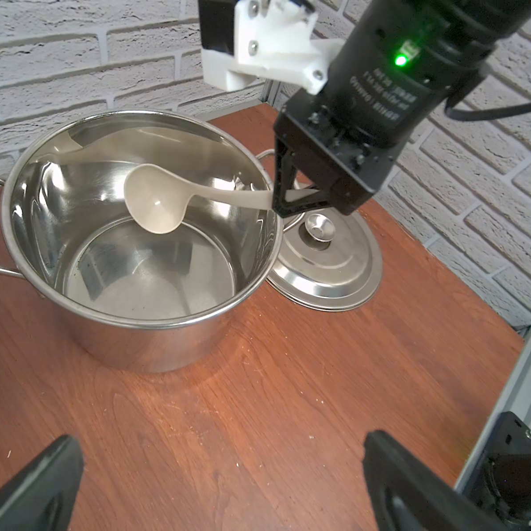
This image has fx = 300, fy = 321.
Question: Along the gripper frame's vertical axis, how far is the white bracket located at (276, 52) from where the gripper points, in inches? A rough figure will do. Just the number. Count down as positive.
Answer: -5

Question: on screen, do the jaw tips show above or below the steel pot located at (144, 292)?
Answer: below

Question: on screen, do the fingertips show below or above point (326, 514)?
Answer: above

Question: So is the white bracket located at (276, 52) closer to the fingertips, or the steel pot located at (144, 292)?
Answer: white bracket

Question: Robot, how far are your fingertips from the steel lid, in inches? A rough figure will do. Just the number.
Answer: 17

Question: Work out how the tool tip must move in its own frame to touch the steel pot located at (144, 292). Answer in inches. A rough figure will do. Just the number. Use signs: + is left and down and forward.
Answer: +4, +5, +12

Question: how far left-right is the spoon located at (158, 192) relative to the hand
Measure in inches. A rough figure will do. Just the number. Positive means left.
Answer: +3

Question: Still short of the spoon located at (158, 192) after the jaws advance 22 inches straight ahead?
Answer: no

